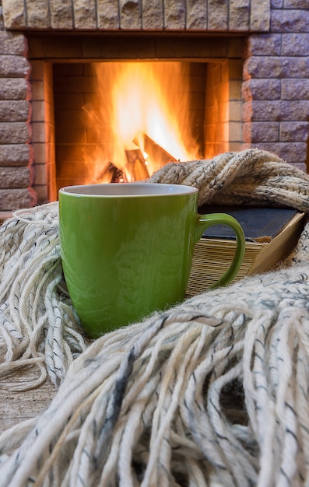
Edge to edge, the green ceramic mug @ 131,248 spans 12.2 centimetres.
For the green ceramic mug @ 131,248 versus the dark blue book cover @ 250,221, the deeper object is the dark blue book cover.
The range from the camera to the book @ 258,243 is 54.3 centimetres.
